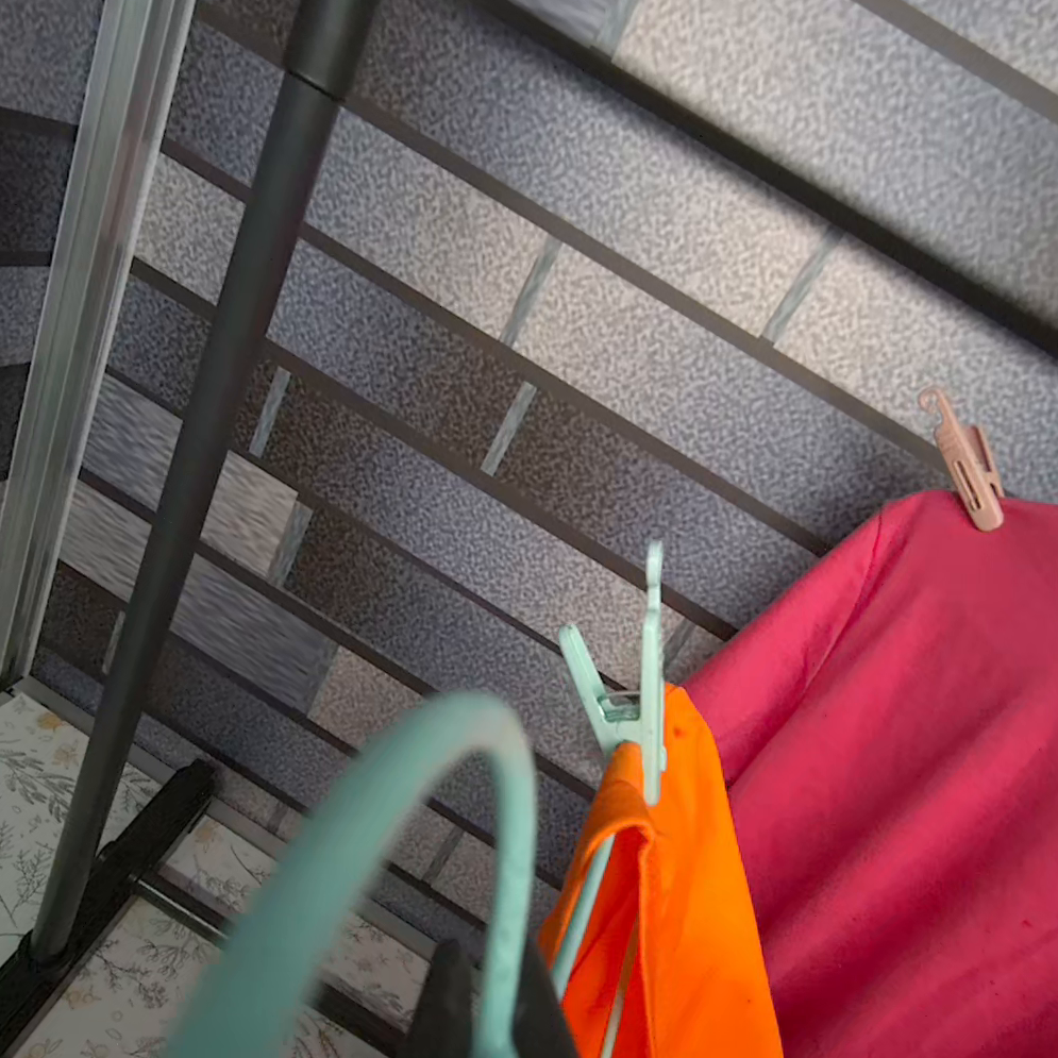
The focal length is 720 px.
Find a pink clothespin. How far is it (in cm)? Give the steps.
Position in the image: (966, 451)
Opposite edges: (938, 387), (998, 528)
Apparent size = sqrt((998 - 938)**2 + (528 - 387)**2) = 153 px
True size ~ 7.7 cm
Depth = focal length * true size / apparent size = 720 * 7.7 / 153 = 36.2 cm
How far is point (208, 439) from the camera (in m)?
0.313
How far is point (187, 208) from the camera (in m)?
0.521
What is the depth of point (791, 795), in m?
0.447
